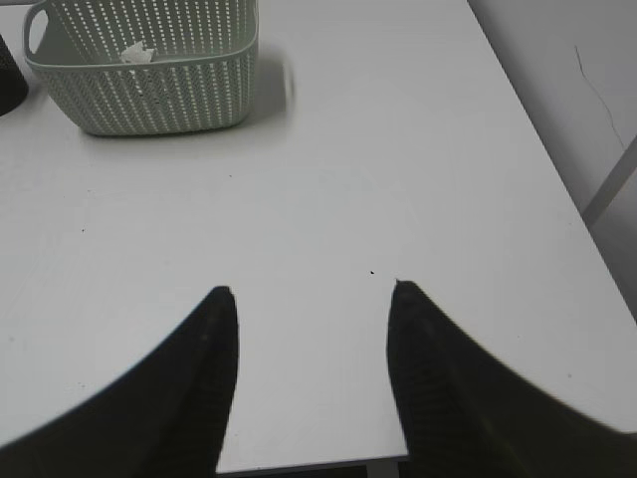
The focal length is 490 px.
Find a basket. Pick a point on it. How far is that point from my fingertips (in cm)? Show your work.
Where the fingertips would meet: pixel (315, 322), depth ≈ 12.1 cm
Basket: pixel (149, 90), depth ≈ 42.9 cm
Ahead = object depth - fingertip depth = 42.9 - 12.1 = 30.8 cm
Right of the fingertips ≈ -14.8 cm
Down from the fingertips ≈ -13.9 cm
Straight-line distance = sqrt(ahead^2 + right^2 + down^2) = sqrt(30.8^2 + (-14.8)^2 + (-13.9)^2) = 36.9 cm
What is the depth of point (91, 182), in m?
0.448
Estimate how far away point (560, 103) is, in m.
0.491
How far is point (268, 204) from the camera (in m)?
0.431
